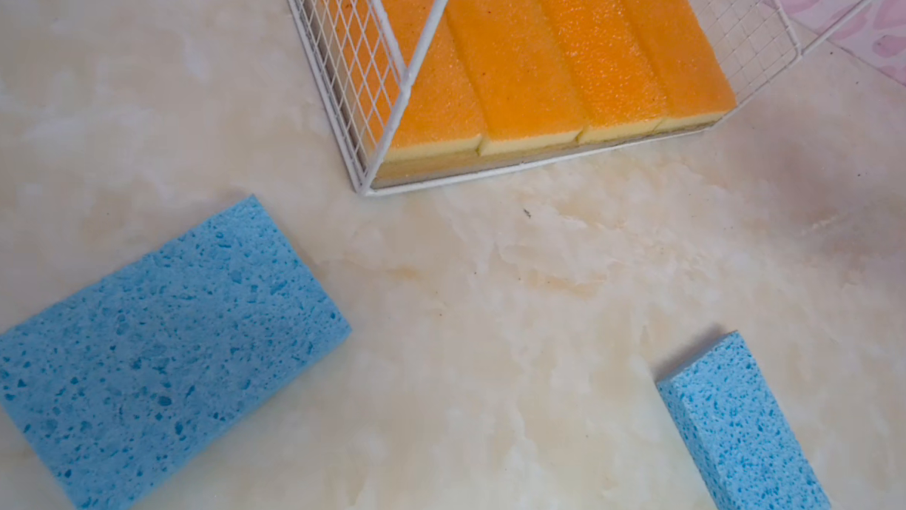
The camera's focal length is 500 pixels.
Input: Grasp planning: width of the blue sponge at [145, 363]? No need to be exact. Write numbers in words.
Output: Seventy-five millimetres.
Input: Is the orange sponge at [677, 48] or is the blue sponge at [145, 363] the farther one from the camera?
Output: The orange sponge.
